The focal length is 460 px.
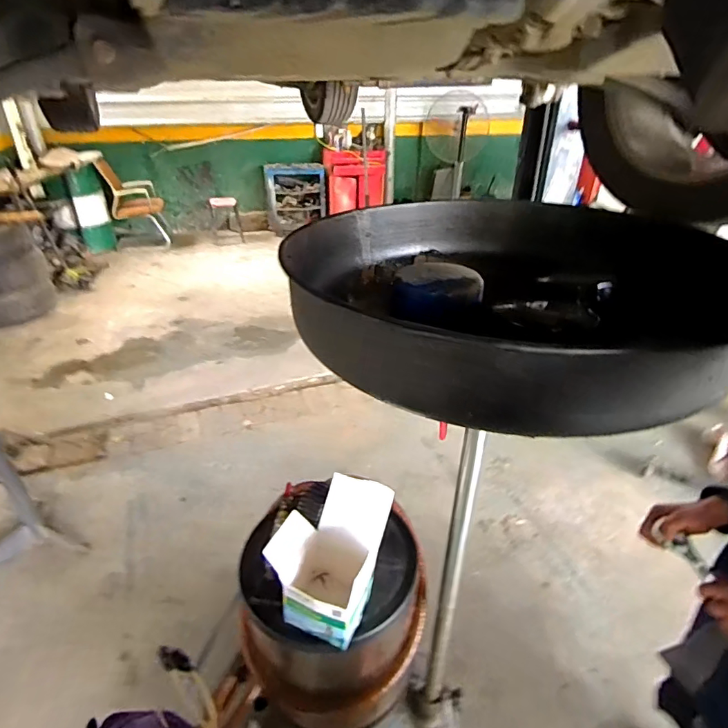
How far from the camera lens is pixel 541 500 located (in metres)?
2.244

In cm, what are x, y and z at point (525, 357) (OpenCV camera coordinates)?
(8.3, -0.3, 24.0)

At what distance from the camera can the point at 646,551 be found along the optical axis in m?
1.960

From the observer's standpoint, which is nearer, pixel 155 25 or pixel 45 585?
pixel 155 25

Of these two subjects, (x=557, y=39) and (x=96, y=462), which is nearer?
(x=557, y=39)

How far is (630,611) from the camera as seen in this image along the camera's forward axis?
5.820 ft

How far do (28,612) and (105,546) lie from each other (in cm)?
31.5

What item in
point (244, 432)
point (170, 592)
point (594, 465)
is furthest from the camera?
point (244, 432)

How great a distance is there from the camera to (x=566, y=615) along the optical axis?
164.9cm

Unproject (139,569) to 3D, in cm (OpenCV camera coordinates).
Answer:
(-89.9, 82.4, 185.9)

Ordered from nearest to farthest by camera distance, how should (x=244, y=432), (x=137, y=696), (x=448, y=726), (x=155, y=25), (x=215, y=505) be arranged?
1. (x=155, y=25)
2. (x=448, y=726)
3. (x=137, y=696)
4. (x=215, y=505)
5. (x=244, y=432)

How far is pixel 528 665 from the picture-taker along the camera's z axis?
161.8cm

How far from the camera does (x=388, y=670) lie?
64.1cm

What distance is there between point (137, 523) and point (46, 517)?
1.281 ft

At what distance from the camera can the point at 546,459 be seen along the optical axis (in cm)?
237.8

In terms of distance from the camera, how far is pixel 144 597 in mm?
1775

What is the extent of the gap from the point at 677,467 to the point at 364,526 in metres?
2.493

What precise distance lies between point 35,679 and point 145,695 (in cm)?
42.0

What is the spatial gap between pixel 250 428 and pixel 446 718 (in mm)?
2042

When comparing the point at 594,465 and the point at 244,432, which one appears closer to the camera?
the point at 594,465

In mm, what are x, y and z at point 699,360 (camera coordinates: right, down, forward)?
(190, -2, 262)

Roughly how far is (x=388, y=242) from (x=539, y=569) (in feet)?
6.057

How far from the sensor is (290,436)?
2517mm
